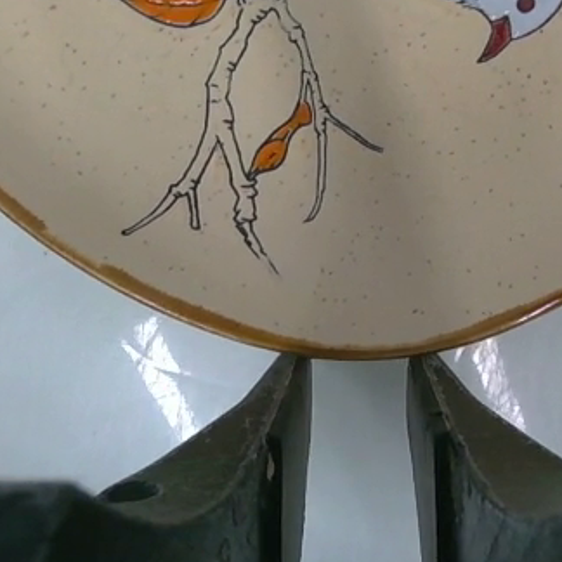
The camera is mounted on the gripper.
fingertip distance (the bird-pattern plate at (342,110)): 5.4 cm.
